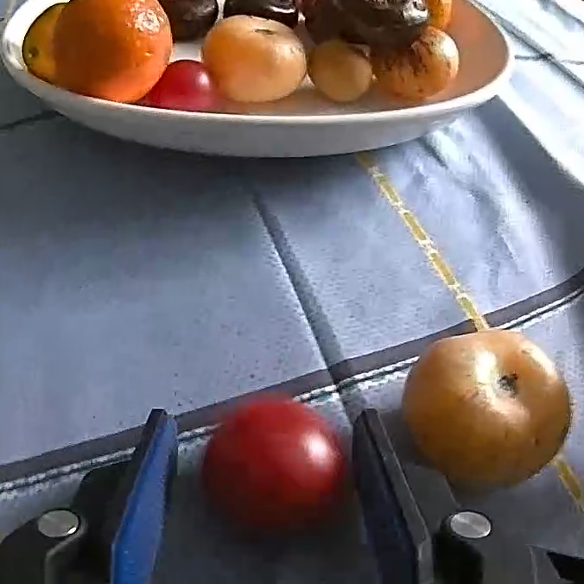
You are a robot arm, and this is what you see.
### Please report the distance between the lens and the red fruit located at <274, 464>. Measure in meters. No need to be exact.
Maybe 0.10m.

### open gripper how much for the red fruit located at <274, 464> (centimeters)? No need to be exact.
3cm or so.

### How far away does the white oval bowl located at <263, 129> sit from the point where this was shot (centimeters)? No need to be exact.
That's 16cm.

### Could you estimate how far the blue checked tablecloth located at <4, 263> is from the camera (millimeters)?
About 168mm from the camera.

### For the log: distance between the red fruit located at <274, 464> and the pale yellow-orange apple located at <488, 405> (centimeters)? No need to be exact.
Somewhere around 5cm.

